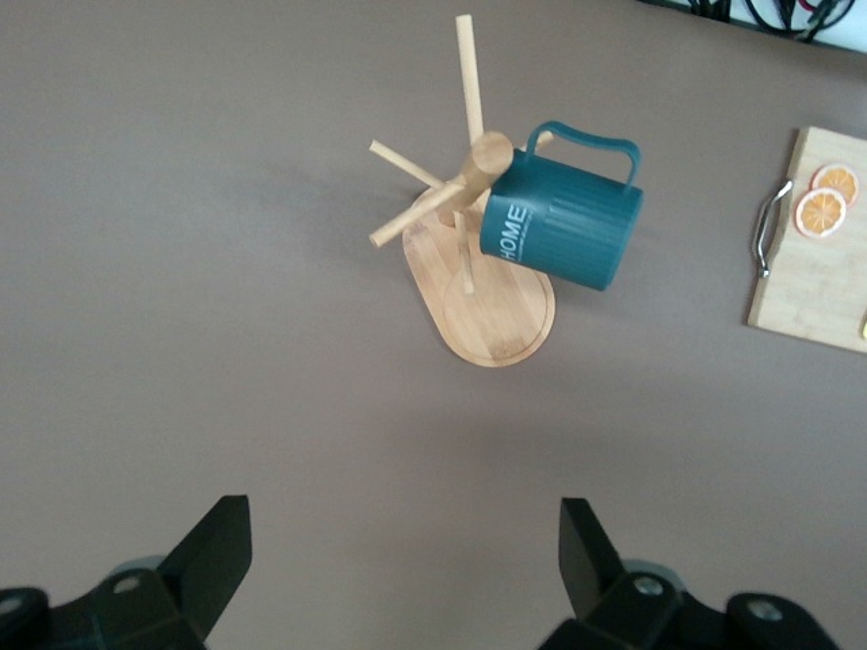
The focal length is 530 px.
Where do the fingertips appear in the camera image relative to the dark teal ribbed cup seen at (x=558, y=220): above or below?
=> The fingertips appear below the dark teal ribbed cup seen at (x=558, y=220) in the camera image.
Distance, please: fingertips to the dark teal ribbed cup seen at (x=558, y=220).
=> I'd put it at 25.0 centimeters.
